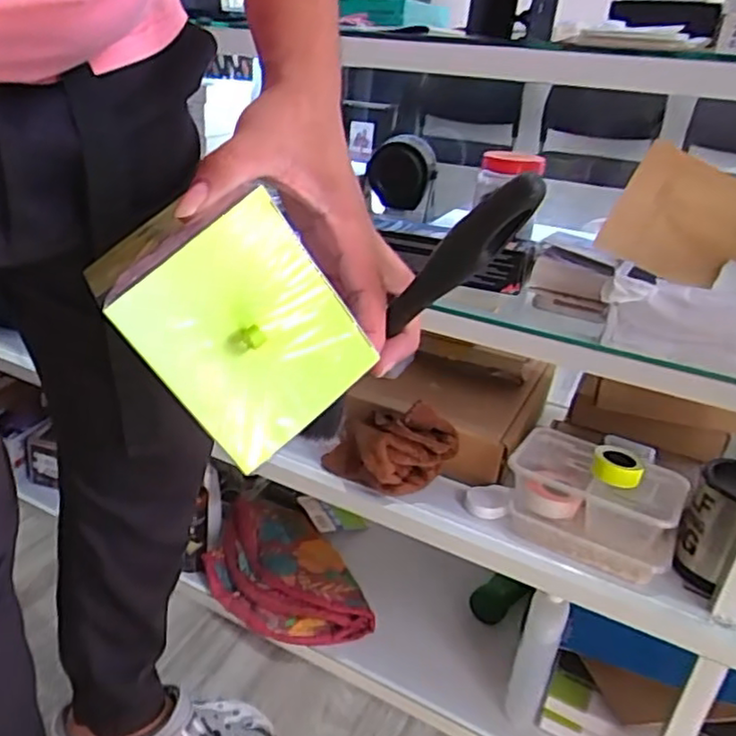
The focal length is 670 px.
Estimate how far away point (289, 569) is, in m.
0.997
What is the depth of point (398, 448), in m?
0.761
